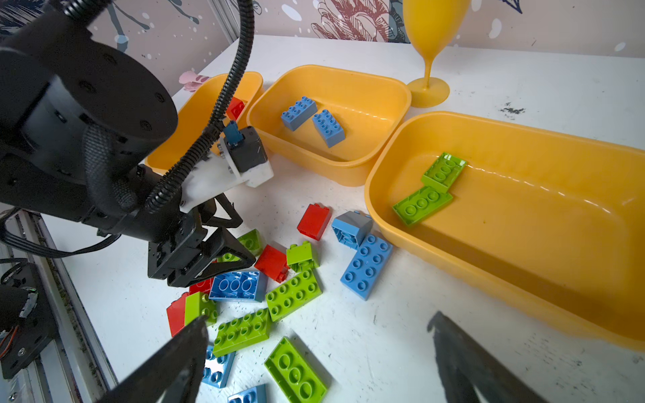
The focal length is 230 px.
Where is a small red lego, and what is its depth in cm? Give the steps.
Location: (316, 217)
Edge pixels: (303, 215), (326, 226)
Span in the image = √((326 - 303)² + (226 - 215)²) = 25 px
Actual span ≈ 3.5 cm
Depth = focal length · actual span / span in the image = 230 · 3.5 / 25 = 32.2 cm
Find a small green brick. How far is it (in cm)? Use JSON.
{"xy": [301, 385], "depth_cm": 21.7}
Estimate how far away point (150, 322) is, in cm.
30.7
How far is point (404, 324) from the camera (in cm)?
23.2
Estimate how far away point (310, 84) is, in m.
0.429
